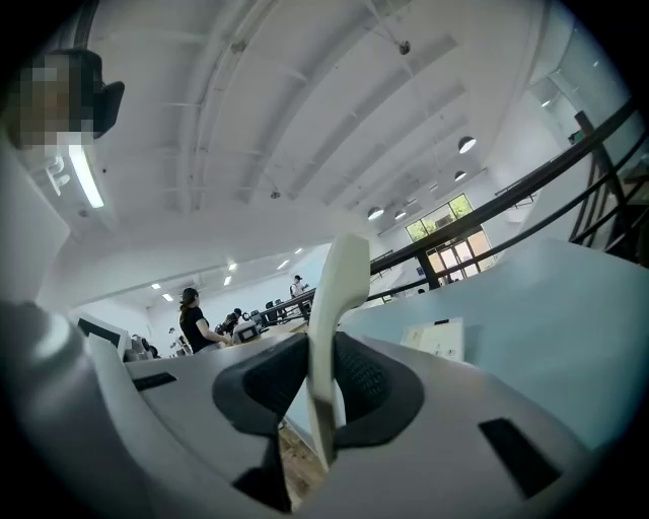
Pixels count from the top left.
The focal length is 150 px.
<question>Depth reading at the surface at 234,150?</question>
<answer>Approximately 225 centimetres.</answer>
<question>Between the surface at 321,147 and the surface at 408,271, how far is it?</question>
<answer>Approximately 727 centimetres.</answer>
<question>Okay, the surface at 408,271 versus the surface at 321,147: which one's closer to the camera?</question>
<answer>The surface at 321,147.</answer>
